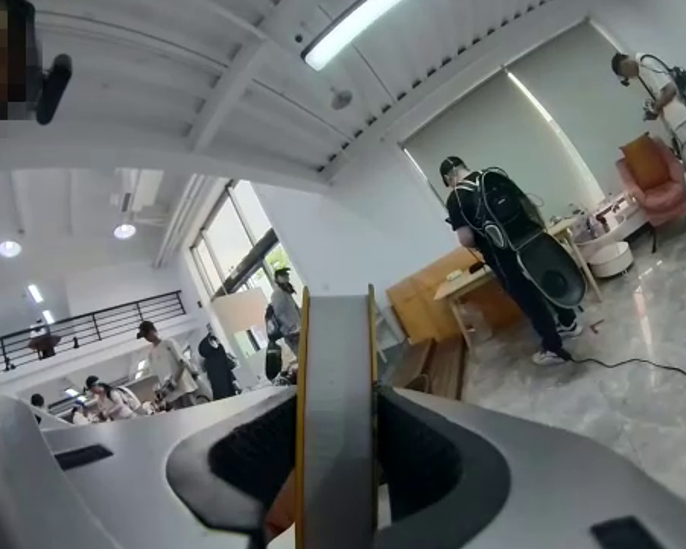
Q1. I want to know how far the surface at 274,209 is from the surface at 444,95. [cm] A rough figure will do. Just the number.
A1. 334

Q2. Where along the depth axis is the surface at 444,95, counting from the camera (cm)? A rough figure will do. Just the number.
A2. 248

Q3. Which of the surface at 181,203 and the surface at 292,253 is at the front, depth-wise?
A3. surface at 292,253

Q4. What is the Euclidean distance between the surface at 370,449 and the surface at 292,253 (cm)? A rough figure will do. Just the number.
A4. 406

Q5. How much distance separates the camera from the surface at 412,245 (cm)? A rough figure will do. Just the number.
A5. 302

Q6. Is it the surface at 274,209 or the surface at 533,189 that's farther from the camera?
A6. surface at 274,209

